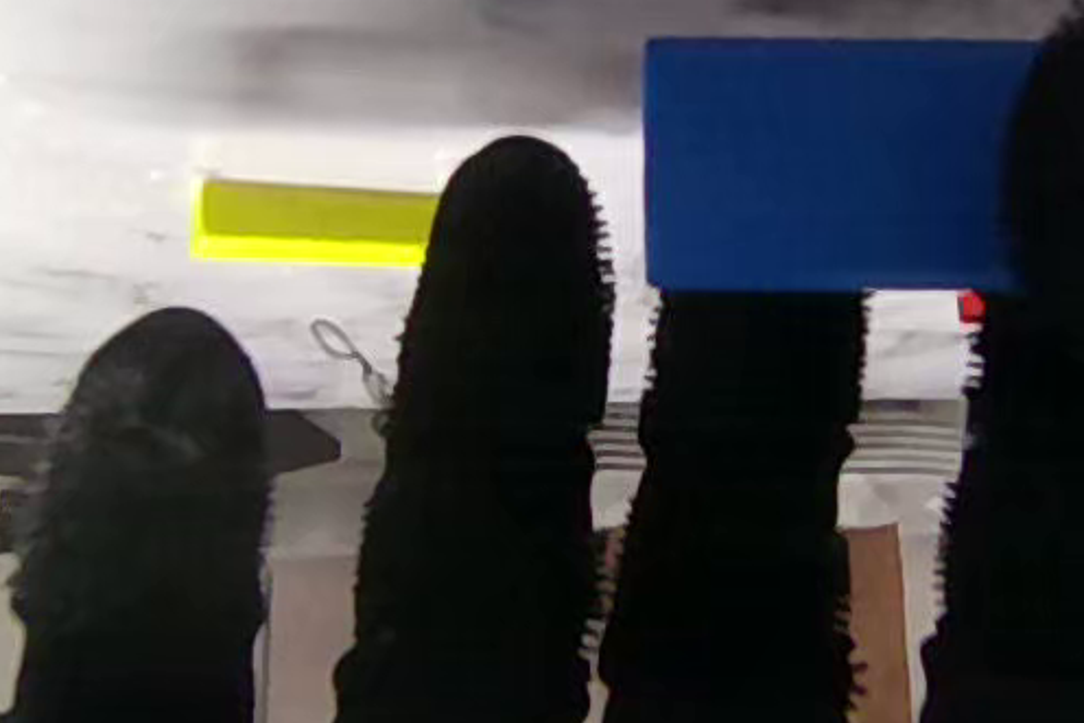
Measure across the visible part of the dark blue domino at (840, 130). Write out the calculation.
Physical size ≈ 2.3 cm
Edges: (840, 40), (840, 293)
Apparent size = 293 - 40 = 253 px
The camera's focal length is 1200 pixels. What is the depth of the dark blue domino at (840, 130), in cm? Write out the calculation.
Depth = focal length × physical size / apparent size = 1200 × 2.3 / 253 = 10.9 cm
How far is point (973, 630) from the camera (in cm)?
11.5
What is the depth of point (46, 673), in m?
0.105
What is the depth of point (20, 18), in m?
0.101
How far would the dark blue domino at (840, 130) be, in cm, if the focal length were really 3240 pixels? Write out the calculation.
Depth = focal length × physical size / apparent size = 3240 × 2.3 / 253 = 29.5 cm
